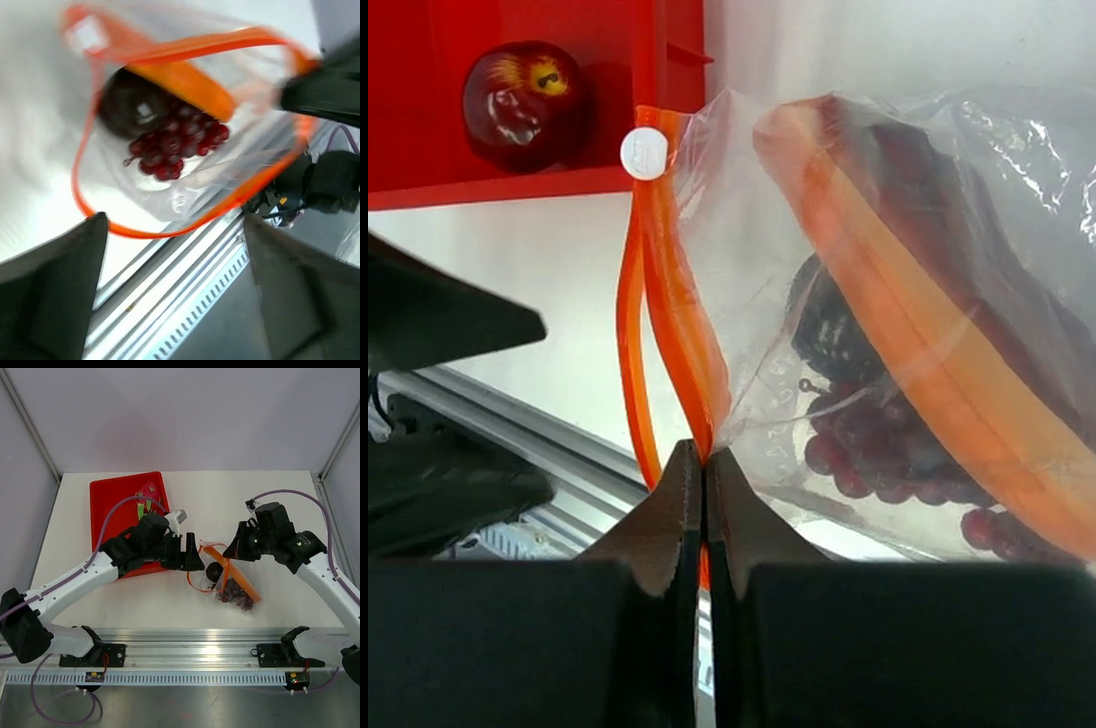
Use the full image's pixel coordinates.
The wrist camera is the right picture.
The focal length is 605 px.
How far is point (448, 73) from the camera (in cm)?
46.9
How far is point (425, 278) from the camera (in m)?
0.216
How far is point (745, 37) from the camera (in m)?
0.340
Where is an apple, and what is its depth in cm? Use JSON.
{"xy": [525, 100], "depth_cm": 35.2}
